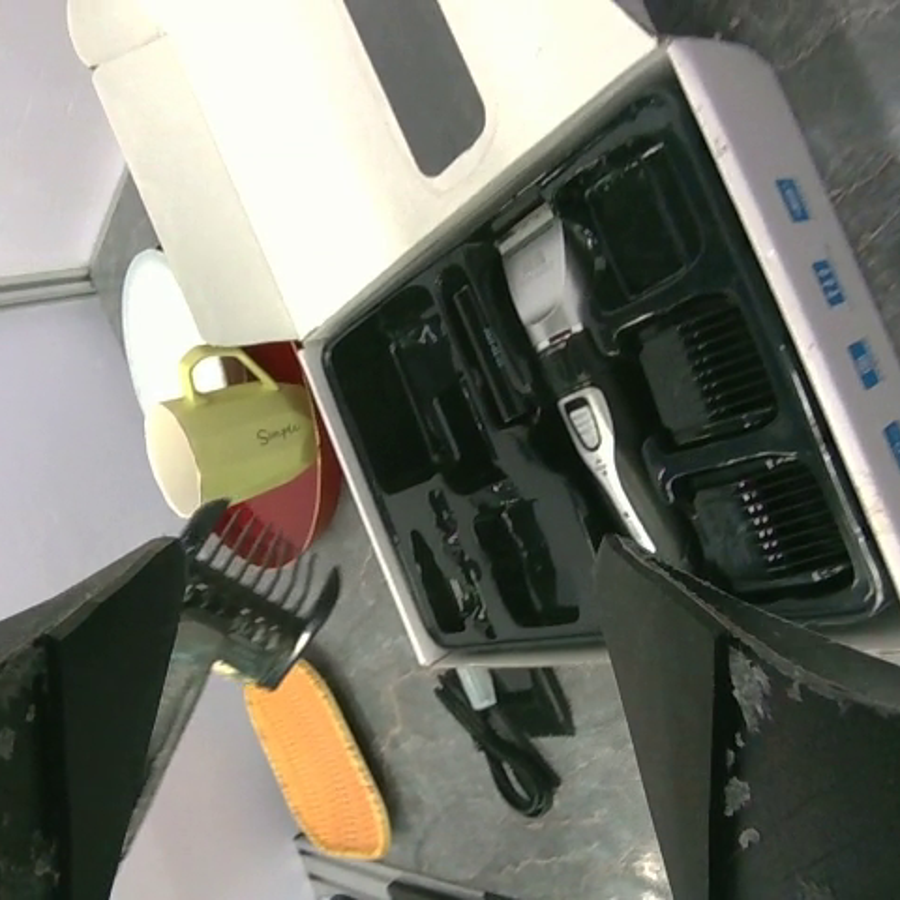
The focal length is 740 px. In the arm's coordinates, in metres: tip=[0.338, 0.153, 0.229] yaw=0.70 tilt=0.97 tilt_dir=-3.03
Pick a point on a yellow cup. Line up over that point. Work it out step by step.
Yellow cup: pixel (235, 441)
Spot straight below the gripper: (767, 395)
Gap right in the picture ≈ -0.317 m
Gap up in the picture ≈ -0.100 m
Picture right, in the arm's axes = (cos(yaw), sin(yaw)) = (cos(0.70), sin(0.70)) = (0.765, 0.644)
Picture up, in the arm's axes = (-sin(yaw), cos(yaw)) = (-0.644, 0.765)
Move = gap right × picture right + gap up × picture up = -0.317 × (0.765, 0.644) + (-0.100) × (-0.644, 0.765) = (-0.178, -0.281) m
Goal = tip + move = (0.338, 0.153) + (-0.178, -0.281) = (0.160, -0.128) m
Length of the move = √((-0.178)² + (-0.281)²) = 0.333 m
Lined up to begin with (within 0.02 m)? 0.333 ≥ 0.02, so no
